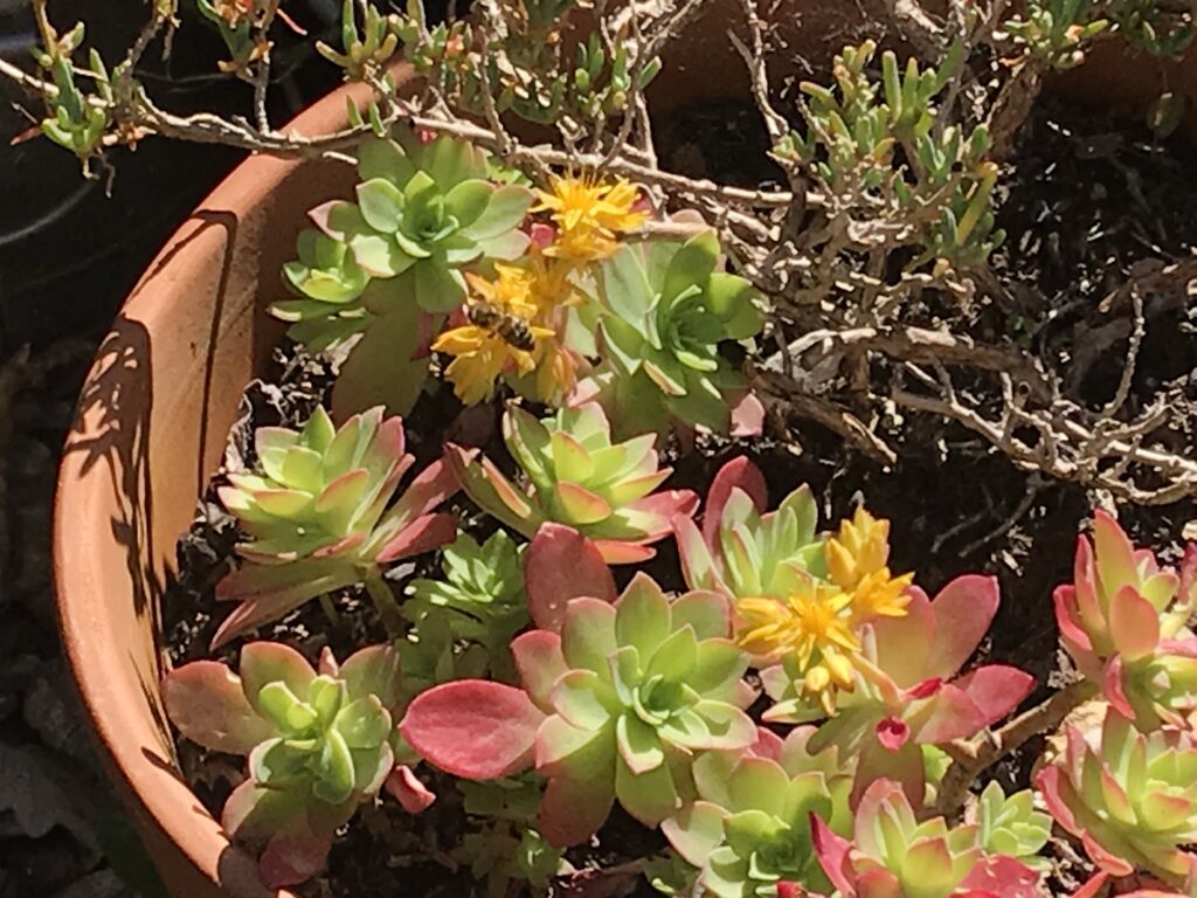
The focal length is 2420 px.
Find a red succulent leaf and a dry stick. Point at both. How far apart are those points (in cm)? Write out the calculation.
Red succulent leaf: at (472, 729), depth ~ 37.1 cm
Dry stick: at (1004, 744), depth ~ 38.2 cm
Offset across the image ~ 8.3 cm
Depth offset = 38.2 - 37.1 = 1.1 cm
Straight-line distance = sqrt(offset across the image**2 + depth offset**2) = sqrt(8.3**2 + 1.1**2) = 8.4 cm
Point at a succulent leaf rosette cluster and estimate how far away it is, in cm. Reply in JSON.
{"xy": [606, 707], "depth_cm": 36.9}
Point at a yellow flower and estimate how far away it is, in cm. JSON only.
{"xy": [497, 349], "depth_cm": 39.4}
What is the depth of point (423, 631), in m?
0.400
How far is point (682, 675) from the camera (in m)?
0.370
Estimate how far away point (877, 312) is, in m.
0.424
